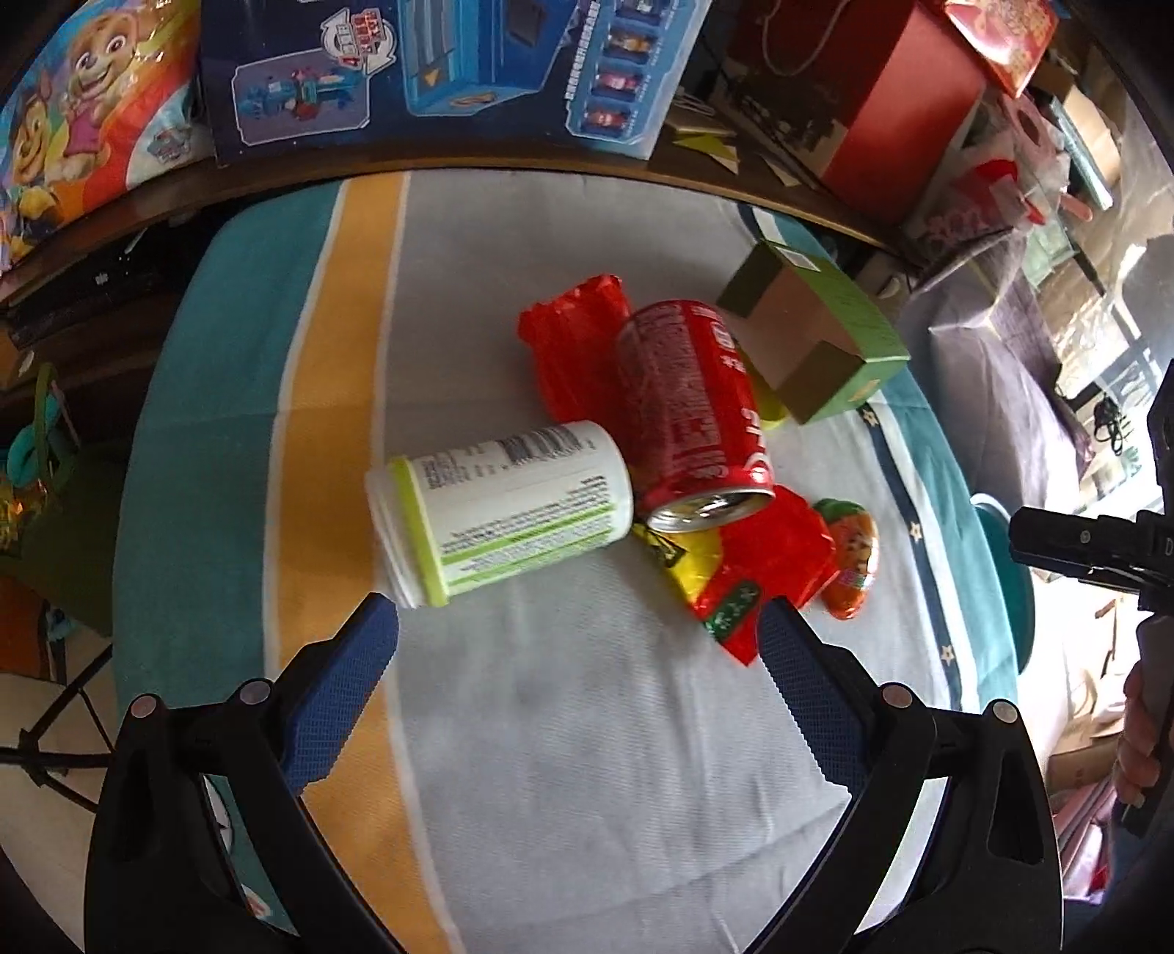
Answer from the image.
Question: Tell me the distance from the viewpoint to the barcoded white bottle. (in meters)
Answer: The depth is 0.144 meters.

Question: Find the distance between the striped cloth and the camera. (in meters)
Answer: Around 0.154 meters.

Question: Can the hand, opened 0.022 meters, get around the barcoded white bottle? Answer yes or no.
Answer: no

